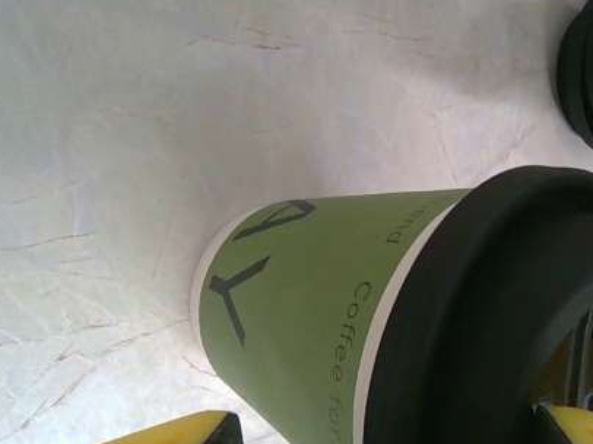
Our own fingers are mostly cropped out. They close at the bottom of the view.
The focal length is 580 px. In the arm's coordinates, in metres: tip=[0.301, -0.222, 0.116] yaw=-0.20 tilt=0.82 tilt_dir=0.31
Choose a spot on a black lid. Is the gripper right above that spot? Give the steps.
Black lid: pixel (490, 354)
Where the gripper would land: (383, 440)
Error right in the picture ≈ 0.008 m
Error up in the picture ≈ 0.016 m
Picture right, in the arm's axes = (cos(yaw), sin(yaw)) = (cos(-0.20), sin(-0.20)) = (0.980, -0.199)
Picture up, in the arm's axes = (-sin(yaw), cos(yaw)) = (0.199, 0.980)
Move = error right · picture right + error up · picture up = 0.008 · (0.980, -0.199) + 0.016 · (0.199, 0.980) = (0.011, 0.014) m
Target = tip + move = (0.301, -0.222) + (0.011, 0.014) = (0.312, -0.208) m
Distance to move = √(0.011² + 0.014²) = 0.018 m
Lined up (within 0.02 m)? 0.018 < 0.02, so yes
